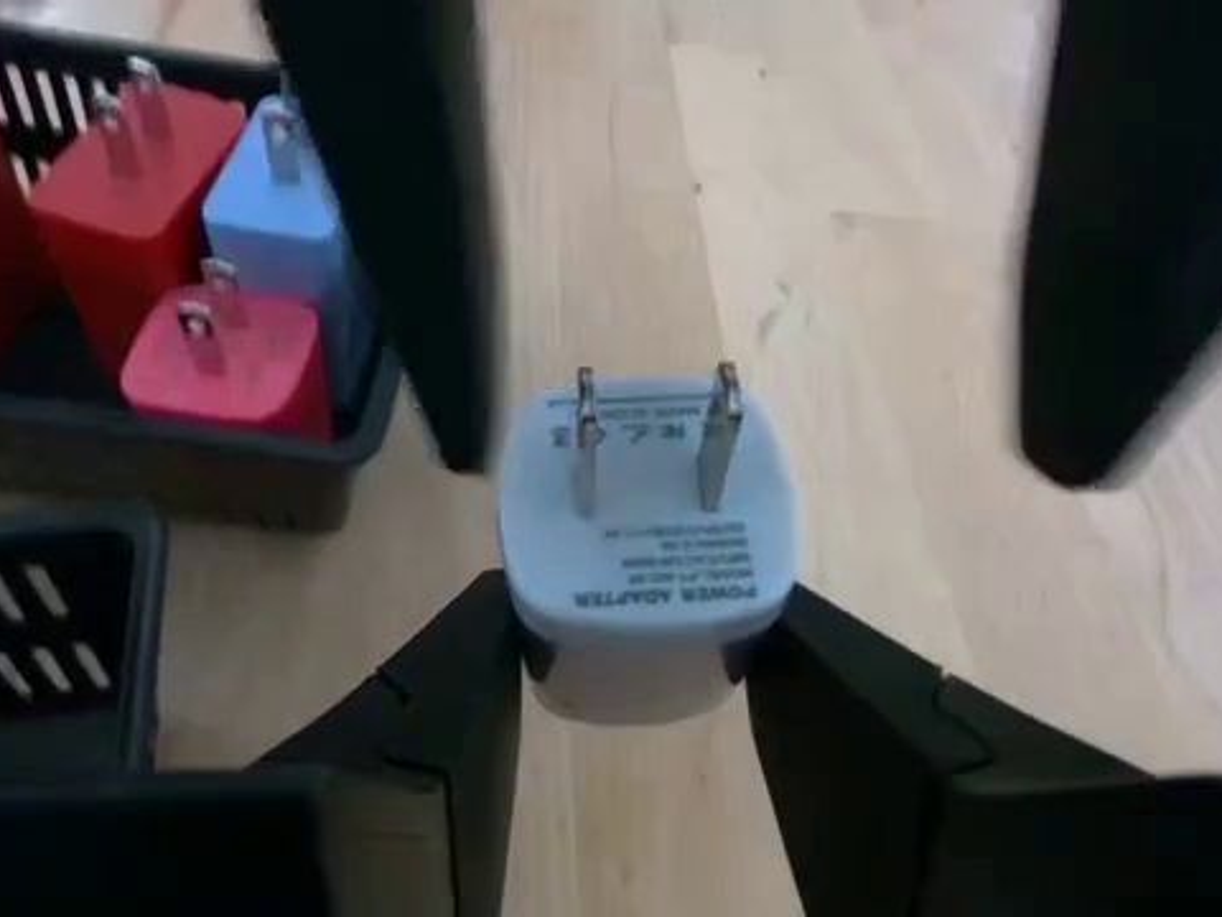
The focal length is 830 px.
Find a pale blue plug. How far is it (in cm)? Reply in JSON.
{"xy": [635, 546], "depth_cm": 8.5}
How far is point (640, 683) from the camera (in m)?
0.09
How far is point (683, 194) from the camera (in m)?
0.27
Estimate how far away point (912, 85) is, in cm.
33.3
